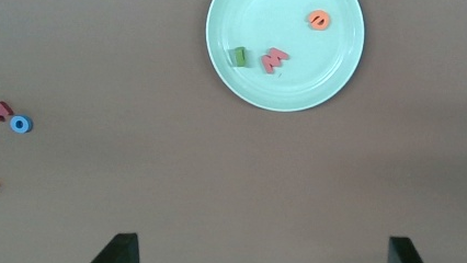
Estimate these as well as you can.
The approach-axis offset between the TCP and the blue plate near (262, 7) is 40 cm.
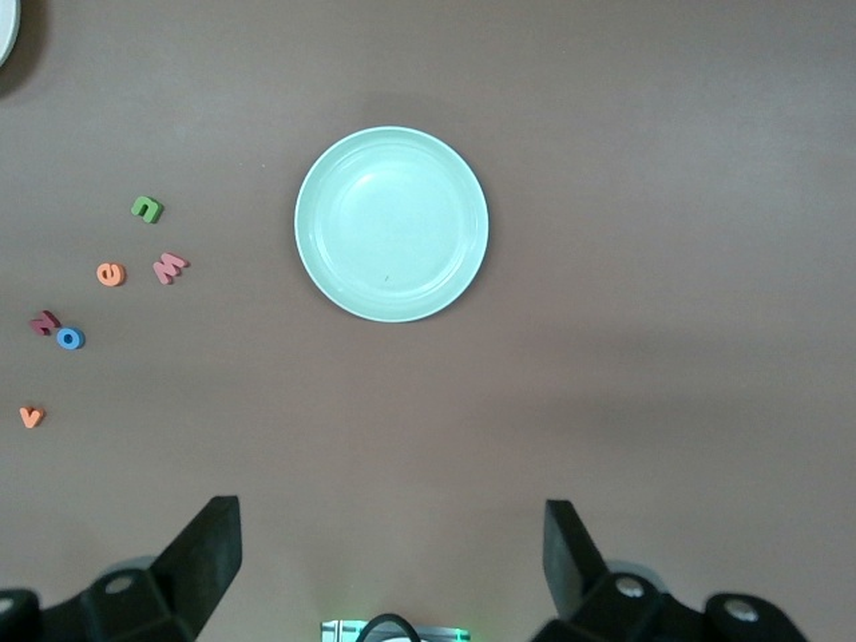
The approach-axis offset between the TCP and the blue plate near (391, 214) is 40 cm.
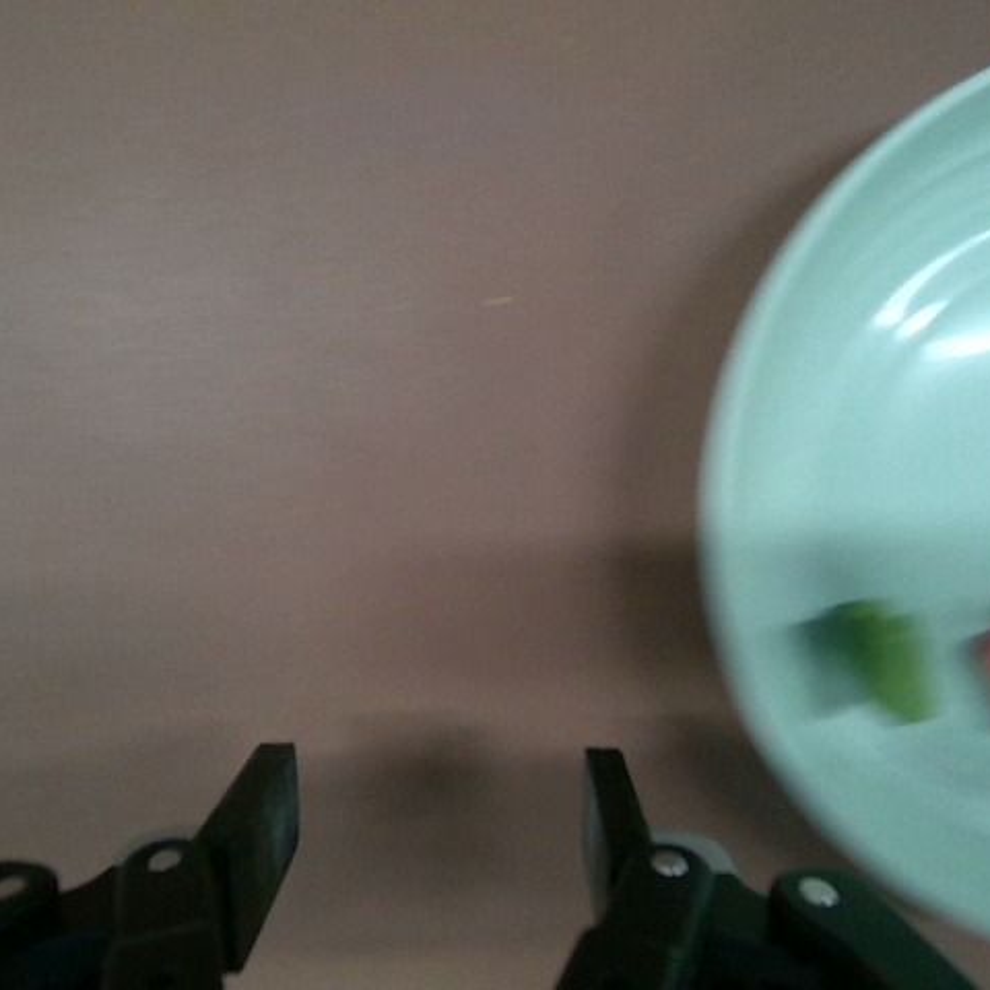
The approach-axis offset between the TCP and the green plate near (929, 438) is 3 cm.
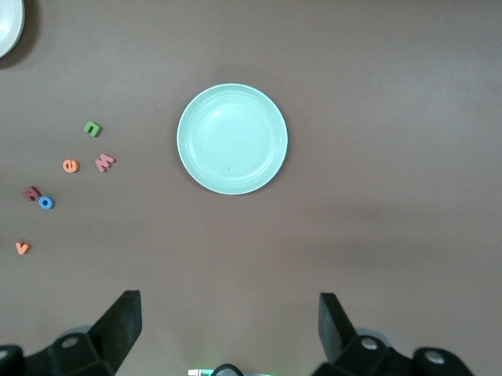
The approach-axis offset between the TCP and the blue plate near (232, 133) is 42 cm.
